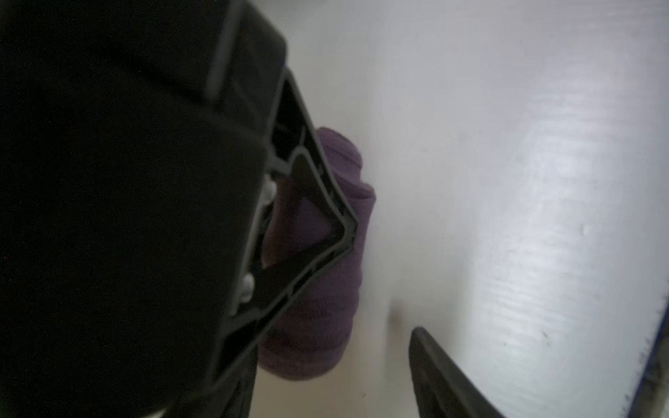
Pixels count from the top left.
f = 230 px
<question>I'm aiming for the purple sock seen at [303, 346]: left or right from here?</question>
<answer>left</answer>
